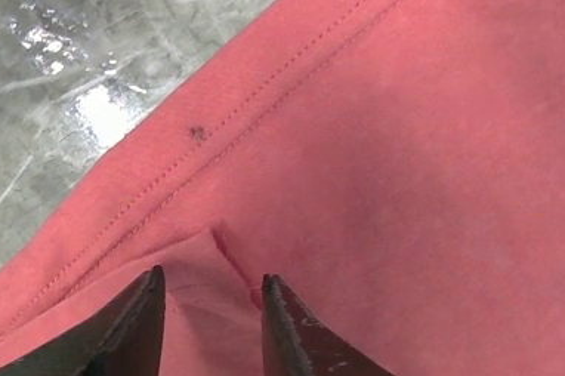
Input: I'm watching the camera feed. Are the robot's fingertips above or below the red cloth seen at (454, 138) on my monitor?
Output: below
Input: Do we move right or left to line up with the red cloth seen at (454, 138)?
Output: right
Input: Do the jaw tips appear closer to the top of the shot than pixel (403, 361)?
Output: yes
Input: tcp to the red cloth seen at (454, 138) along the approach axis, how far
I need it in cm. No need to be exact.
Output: 3 cm
